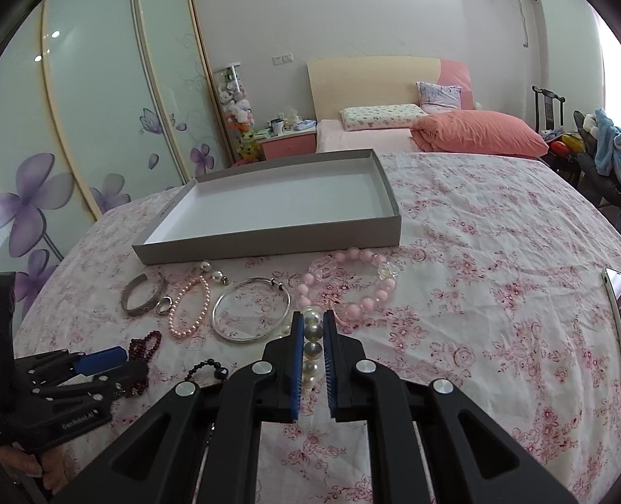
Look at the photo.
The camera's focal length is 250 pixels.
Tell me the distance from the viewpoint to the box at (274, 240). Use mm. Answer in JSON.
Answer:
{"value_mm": 242}
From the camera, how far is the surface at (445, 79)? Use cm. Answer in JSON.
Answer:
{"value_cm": 158.4}
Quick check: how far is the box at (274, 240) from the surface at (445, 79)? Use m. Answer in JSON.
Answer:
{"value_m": 2.381}
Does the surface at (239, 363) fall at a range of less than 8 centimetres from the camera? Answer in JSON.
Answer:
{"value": false}
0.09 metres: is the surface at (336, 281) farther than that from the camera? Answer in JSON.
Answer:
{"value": true}
